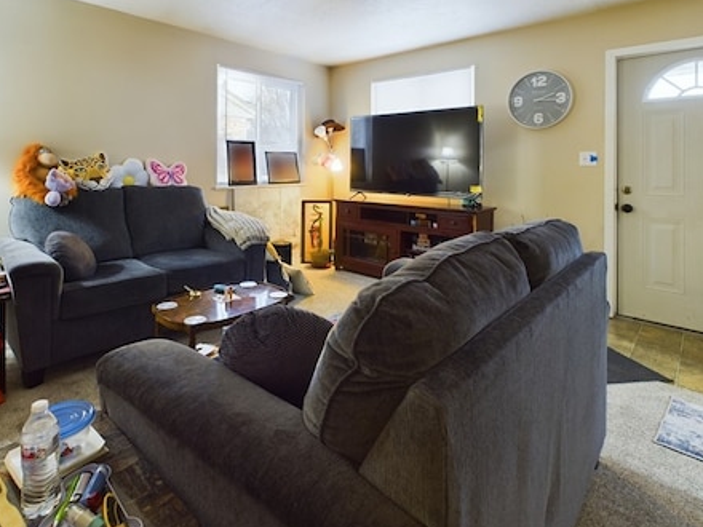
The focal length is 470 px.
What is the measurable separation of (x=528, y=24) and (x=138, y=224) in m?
3.60

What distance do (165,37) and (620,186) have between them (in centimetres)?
392

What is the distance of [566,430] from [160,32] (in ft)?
13.6

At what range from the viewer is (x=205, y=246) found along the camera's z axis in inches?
149

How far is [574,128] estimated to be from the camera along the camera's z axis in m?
3.97

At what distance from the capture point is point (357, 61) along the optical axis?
528cm

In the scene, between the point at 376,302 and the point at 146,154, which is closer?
the point at 376,302

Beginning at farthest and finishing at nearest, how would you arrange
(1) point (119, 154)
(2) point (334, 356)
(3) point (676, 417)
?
(1) point (119, 154)
(3) point (676, 417)
(2) point (334, 356)

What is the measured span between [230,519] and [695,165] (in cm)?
391

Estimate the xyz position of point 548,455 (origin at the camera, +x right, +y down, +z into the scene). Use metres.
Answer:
(0.45, 0.45, 1.15)

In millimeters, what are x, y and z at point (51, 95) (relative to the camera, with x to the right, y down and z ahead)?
(-2196, -1233, 3250)

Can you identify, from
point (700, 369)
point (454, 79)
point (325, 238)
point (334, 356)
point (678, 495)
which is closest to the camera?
point (334, 356)

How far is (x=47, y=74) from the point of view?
3214 mm

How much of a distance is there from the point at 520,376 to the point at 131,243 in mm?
3170

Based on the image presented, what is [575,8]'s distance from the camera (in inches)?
146

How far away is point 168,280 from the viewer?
3.03 metres

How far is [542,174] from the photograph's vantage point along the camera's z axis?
4163 mm

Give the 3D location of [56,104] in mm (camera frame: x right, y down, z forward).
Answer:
(-2180, -1173, 3282)

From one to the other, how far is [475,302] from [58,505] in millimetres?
883

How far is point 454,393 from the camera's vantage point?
730mm

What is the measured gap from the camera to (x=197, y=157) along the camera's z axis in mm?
4270

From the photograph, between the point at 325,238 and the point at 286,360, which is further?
the point at 325,238

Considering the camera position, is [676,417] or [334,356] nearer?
[334,356]
